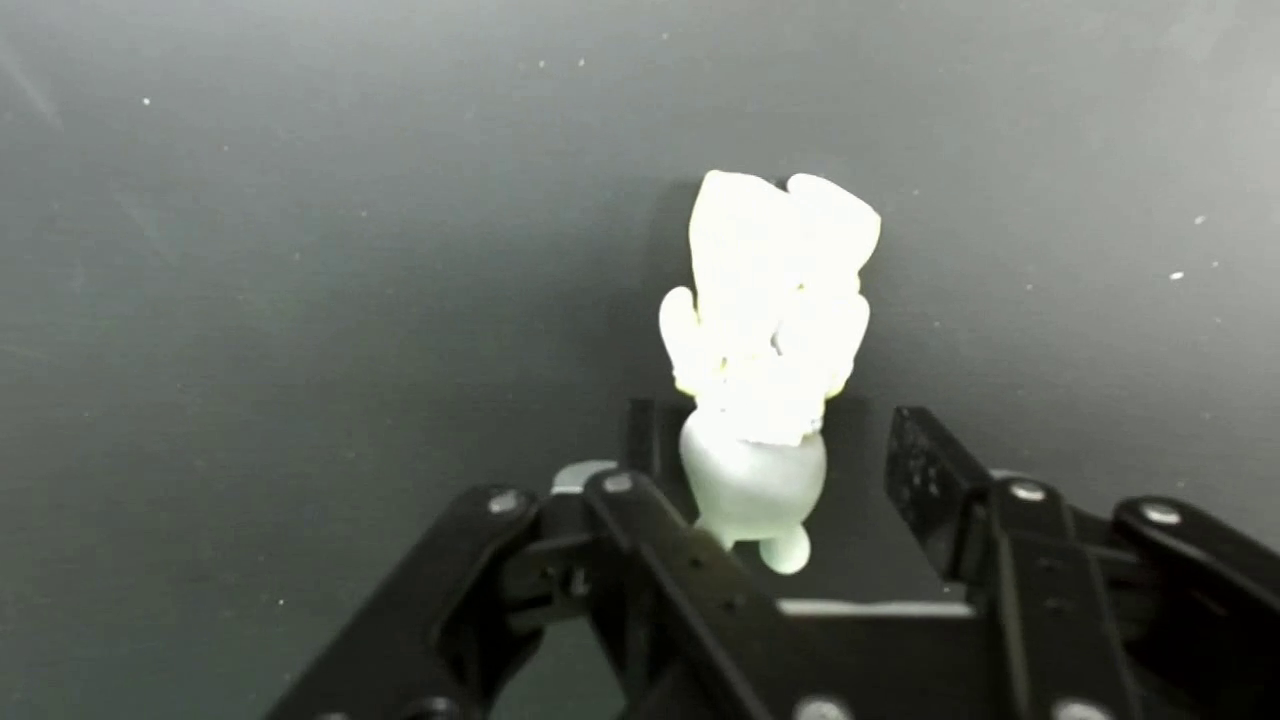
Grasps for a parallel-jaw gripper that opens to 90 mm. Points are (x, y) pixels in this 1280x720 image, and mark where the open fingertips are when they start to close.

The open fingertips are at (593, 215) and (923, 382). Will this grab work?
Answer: Yes

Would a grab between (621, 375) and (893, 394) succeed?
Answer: Yes

